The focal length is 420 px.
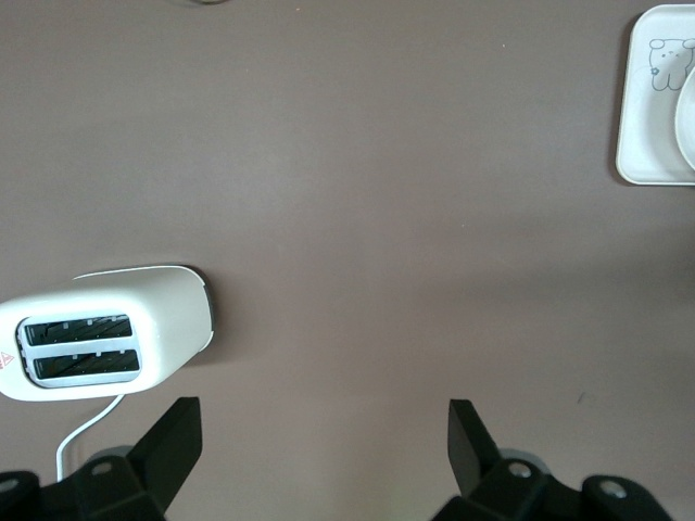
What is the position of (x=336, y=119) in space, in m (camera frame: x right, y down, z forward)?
(-0.020, -0.199, 0.576)

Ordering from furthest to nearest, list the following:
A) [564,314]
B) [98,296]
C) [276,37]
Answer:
[564,314]
[276,37]
[98,296]

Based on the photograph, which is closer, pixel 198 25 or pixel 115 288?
pixel 115 288

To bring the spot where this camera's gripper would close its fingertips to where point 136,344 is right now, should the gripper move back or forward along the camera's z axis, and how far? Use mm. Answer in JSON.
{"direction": "forward", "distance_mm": 321}

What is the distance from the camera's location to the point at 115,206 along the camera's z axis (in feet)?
2.00

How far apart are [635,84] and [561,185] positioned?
0.15 m

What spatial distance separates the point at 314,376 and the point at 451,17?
21.01 inches

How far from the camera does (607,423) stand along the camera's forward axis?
623 mm

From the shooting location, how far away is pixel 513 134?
56.7 centimetres

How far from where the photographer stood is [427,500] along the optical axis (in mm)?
659

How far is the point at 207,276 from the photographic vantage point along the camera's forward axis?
2.033 ft

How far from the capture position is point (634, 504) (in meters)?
0.09

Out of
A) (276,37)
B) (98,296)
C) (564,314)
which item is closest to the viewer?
(98,296)

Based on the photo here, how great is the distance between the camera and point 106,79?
0.58 m

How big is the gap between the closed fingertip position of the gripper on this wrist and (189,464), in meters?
0.05

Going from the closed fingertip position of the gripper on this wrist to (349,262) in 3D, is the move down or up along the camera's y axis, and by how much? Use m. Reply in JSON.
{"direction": "up", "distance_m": 0.067}

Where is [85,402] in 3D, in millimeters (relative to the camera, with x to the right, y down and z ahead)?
(-421, 217, 660)

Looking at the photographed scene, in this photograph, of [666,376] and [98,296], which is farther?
[666,376]

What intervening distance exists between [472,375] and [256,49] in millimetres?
553

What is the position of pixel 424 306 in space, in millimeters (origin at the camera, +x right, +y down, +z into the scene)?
(106, 60, 610)

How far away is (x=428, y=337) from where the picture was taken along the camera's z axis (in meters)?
0.62

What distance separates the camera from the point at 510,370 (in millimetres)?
618

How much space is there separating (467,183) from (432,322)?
0.20m

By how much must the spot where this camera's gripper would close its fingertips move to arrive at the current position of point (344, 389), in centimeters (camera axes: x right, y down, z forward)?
(0.1, 12.5, 47.2)

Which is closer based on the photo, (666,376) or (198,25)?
(198,25)

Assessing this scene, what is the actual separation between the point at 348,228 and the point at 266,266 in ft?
0.43

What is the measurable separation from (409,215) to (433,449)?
1.184ft
